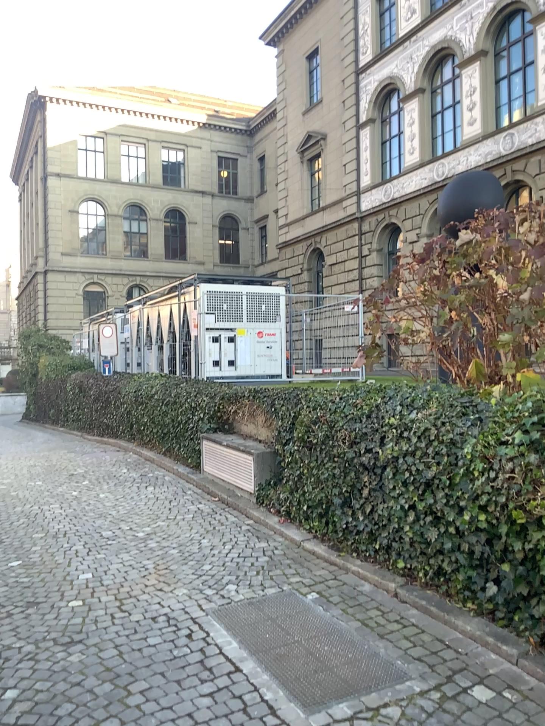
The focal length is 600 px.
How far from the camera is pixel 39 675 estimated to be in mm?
3148

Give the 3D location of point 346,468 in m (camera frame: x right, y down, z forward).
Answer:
(0.61, 0.93, 4.93)

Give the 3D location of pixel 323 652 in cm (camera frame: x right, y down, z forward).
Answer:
(29, 163, 330)

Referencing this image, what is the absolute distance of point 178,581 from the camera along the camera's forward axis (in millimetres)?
4367

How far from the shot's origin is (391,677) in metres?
3.04

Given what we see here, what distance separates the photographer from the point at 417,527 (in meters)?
4.09

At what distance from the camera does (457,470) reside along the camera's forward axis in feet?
12.3

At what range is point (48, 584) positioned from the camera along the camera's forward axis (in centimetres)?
437

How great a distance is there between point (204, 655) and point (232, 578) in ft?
3.53

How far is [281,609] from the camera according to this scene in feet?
12.6

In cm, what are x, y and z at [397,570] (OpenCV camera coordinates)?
(89, 152, 427)

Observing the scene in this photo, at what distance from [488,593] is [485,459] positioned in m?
0.77

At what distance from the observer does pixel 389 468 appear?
445cm

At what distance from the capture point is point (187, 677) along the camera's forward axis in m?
3.11
